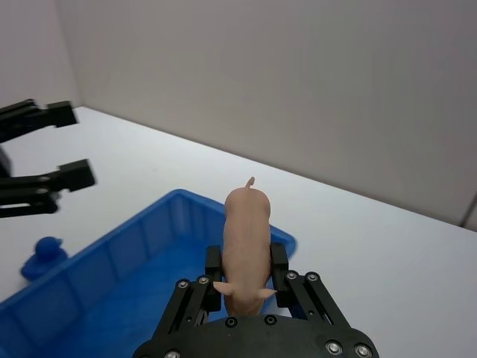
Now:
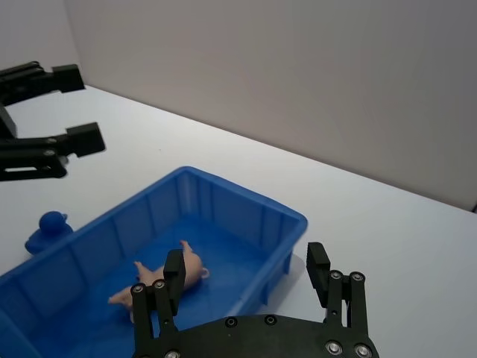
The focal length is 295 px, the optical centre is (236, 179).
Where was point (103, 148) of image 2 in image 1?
[94, 183]
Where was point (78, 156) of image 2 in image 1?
[70, 190]
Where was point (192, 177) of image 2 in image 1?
[185, 199]
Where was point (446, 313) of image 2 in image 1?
[435, 330]
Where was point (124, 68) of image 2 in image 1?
[121, 91]
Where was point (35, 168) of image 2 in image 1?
[29, 204]
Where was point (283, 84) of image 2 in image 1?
[273, 105]
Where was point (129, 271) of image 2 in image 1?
[124, 294]
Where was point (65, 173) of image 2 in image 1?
[57, 208]
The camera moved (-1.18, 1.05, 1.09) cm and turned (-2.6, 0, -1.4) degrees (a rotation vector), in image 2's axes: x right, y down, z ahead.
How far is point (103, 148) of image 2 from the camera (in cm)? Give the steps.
In image 1: (94, 183)
Lens distortion: small
Corrected for the turn = (94, 183) rotated by (2.6, 0, 1.4) degrees = (94, 166)
Shift in y = 166 − 148 = 18 px
Pixels from centre = 166 − 179 = -13 px
Depth = (focal length × move down − pixels from centre × move ahead) ÷ shift = (295 × 1.05 − (-13) × 1.09) ÷ 18 = (309.75 − (-14.17)) ÷ 18 = 323.92 ÷ 18 = 18.0 cm
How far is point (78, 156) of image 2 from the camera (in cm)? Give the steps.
In image 1: (70, 190)
Lens distortion: small
Corrected for the turn = (70, 190) rotated by (2.6, 0, 1.4) degrees = (70, 173)
Shift in y = 173 − 156 = 17 px
Pixels from centre = 173 − 179 = -6 px
Depth = (focal length × move down − pixels from centre × move ahead) ÷ shift = (295 × 1.05 − (-6) × 1.09) ÷ 17 = (309.75 − (-6.54)) ÷ 17 = 316.29 ÷ 17 = 18.6 cm
